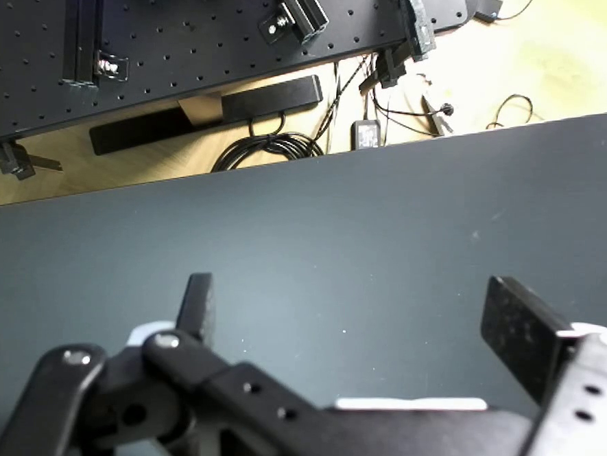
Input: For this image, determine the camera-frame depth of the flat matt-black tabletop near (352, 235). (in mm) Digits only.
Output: 604
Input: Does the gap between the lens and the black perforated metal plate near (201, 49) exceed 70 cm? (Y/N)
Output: N
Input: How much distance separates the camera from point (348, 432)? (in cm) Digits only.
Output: 7.8
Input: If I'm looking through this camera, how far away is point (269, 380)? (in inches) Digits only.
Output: 3.7
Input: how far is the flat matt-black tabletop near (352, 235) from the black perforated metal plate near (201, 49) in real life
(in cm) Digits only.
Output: 27.2
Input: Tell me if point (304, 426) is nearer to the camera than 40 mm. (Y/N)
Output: N
